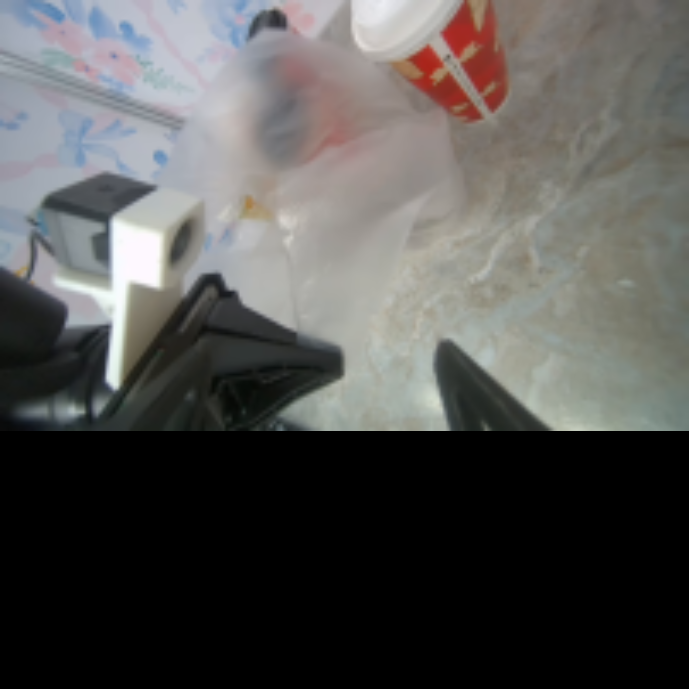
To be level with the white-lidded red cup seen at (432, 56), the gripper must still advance 14.2 cm.
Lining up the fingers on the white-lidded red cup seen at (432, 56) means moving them 7.3 cm to the right and 10.6 cm up.
